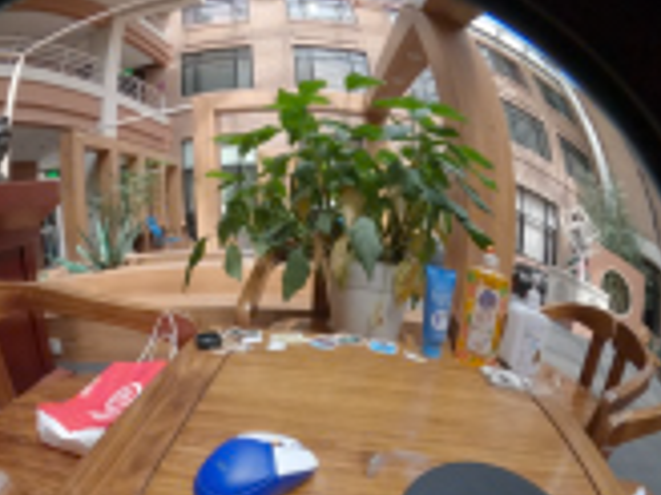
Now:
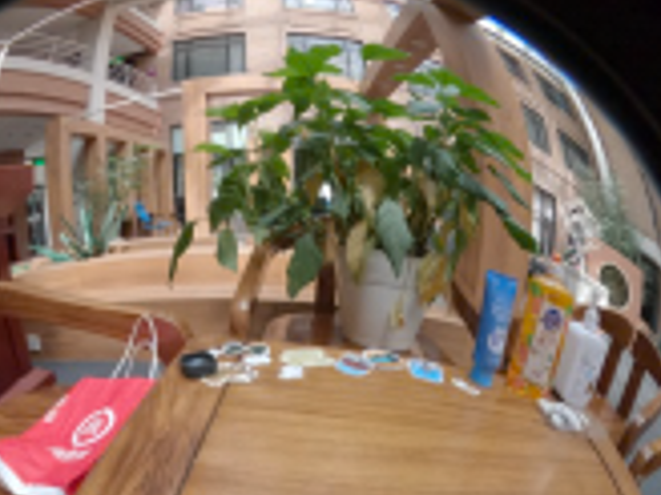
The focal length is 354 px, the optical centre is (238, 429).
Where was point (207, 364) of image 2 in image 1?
[215, 340]
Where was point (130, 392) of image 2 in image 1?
[154, 370]
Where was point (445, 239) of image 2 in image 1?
[419, 247]
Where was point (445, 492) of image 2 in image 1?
[377, 412]
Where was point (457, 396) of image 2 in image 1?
[404, 362]
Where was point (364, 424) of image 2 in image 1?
[324, 375]
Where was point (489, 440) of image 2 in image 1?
[424, 387]
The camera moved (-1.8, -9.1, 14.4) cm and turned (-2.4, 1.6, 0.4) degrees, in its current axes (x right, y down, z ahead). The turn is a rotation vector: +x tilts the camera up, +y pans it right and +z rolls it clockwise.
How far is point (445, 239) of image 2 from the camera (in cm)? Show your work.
Match in image 1: (419, 247)
Lens distortion: too large to triangulate
Depth ≈ 66.8 cm
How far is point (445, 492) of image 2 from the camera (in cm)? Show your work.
Match in image 1: (377, 412)
Lens distortion: too large to triangulate
Depth ≈ 25.1 cm
